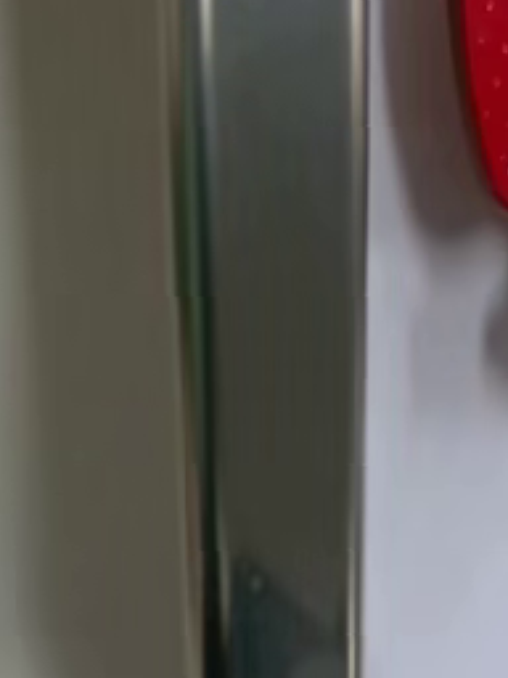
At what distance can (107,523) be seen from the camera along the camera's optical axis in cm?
11.6

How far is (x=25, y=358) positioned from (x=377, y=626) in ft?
0.18

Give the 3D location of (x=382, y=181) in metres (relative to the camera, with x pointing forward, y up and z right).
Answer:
(0.116, 0.017, 0.014)

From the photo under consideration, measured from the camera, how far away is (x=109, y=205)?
0.358ft

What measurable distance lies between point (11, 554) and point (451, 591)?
0.178ft

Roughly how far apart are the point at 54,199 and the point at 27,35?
1.5cm

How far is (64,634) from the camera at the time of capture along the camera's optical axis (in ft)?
0.39

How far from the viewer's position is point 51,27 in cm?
10.5

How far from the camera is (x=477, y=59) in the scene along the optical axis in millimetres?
109

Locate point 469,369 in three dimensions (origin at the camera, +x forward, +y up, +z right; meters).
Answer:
(0.123, -0.004, 0.025)

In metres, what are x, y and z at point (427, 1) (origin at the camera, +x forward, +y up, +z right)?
(0.114, 0.035, 0.018)

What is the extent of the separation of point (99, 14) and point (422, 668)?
3.36 inches

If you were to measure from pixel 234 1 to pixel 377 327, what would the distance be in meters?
0.05

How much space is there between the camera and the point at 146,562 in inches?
4.64

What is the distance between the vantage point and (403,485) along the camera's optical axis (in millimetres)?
124

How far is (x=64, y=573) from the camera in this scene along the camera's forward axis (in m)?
0.12

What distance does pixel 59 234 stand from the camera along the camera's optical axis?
10.9 cm
